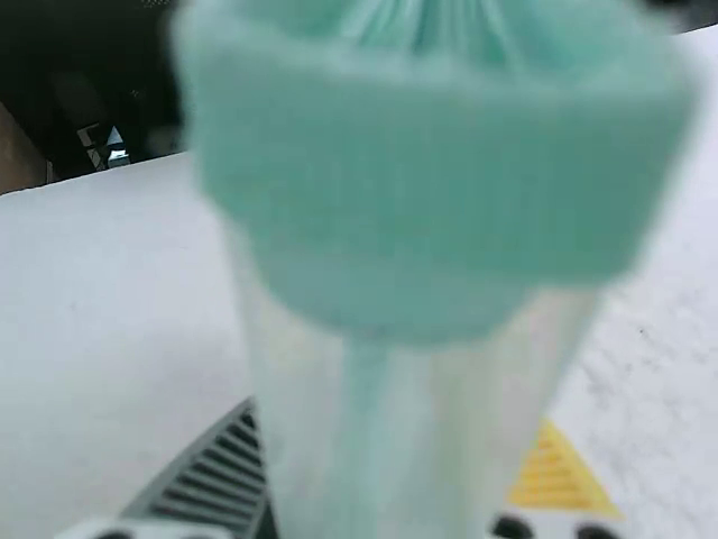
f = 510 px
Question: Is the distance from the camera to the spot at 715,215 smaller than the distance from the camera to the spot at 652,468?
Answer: no

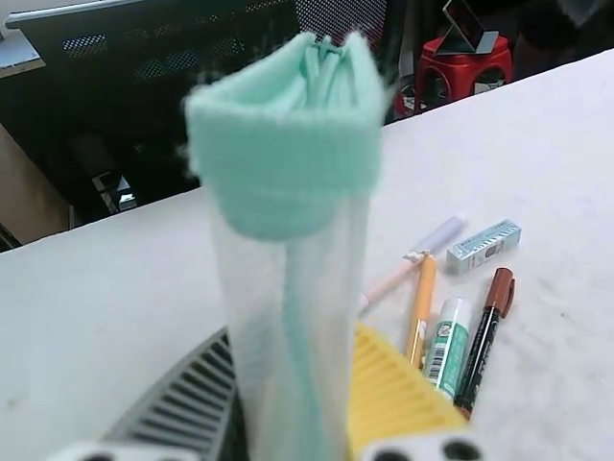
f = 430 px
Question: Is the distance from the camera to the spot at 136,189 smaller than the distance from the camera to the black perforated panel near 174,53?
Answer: no

